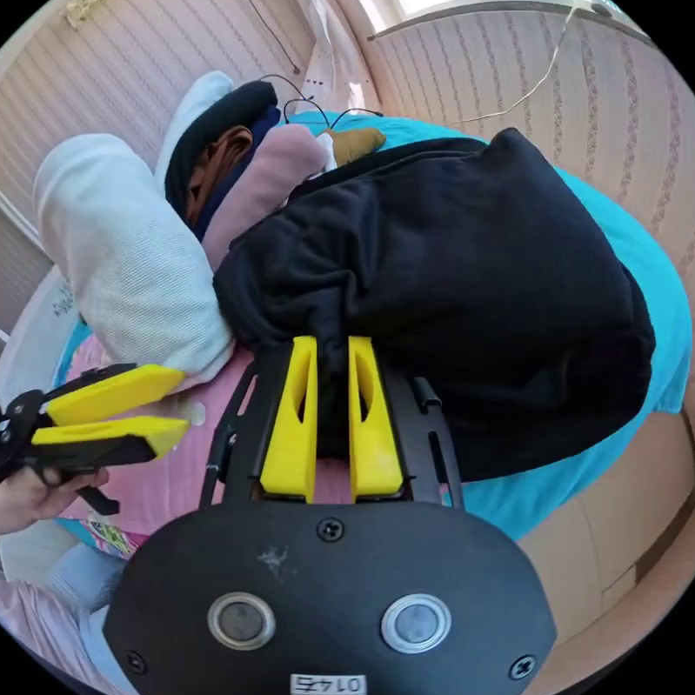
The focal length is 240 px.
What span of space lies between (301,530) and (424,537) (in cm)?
2.7

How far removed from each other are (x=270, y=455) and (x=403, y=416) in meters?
0.044

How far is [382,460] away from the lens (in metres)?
0.066

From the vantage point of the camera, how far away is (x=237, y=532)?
0.042m

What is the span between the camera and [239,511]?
0.150 ft

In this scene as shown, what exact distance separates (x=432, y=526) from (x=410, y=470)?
0.063 feet

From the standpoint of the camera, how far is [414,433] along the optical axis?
0.074m

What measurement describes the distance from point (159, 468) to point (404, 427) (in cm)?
24.6

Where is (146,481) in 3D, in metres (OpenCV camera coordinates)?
(-0.202, 0.139, 0.175)

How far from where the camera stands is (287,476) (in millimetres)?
61

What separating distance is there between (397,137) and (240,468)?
532 mm

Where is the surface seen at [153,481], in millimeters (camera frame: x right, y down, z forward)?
(-191, 137, 176)

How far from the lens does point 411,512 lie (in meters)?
0.047

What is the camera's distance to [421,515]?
47mm

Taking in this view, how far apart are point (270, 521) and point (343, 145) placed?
465mm

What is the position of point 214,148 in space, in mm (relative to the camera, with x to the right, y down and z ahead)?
(-187, -285, 247)

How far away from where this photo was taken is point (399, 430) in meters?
0.074

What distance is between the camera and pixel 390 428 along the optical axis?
2.99 inches
